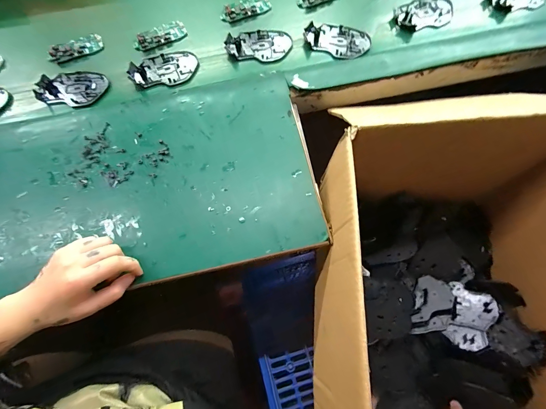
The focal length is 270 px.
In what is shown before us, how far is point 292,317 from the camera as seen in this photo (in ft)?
2.157

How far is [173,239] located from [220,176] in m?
0.110

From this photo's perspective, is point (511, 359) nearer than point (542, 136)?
No

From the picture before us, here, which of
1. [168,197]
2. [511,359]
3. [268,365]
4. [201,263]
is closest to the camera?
[201,263]

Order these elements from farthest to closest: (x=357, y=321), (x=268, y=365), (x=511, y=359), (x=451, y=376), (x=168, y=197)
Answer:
(x=268, y=365)
(x=451, y=376)
(x=511, y=359)
(x=168, y=197)
(x=357, y=321)

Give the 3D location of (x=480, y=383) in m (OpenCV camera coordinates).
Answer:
(0.379, 0.328, 0.500)

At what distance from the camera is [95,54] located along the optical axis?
51.1 centimetres

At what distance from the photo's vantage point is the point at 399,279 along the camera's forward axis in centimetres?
52.0

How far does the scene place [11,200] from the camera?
401mm

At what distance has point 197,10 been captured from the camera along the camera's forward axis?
60.3cm

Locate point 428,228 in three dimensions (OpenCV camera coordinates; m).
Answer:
(0.312, 0.048, 0.549)

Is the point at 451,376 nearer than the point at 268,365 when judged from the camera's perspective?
Yes

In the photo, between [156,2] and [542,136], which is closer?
[542,136]

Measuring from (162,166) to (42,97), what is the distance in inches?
10.64

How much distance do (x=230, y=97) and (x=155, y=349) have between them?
0.420 m

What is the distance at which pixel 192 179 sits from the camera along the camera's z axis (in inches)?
15.86

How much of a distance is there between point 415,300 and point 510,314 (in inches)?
6.79

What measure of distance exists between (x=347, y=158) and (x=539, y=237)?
439 mm

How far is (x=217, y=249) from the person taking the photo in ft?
1.195

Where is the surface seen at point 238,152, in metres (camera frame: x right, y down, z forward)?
(-0.053, -0.079, 0.418)

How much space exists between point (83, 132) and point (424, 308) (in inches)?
25.91

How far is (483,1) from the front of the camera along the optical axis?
517mm

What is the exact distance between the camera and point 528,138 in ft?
1.272
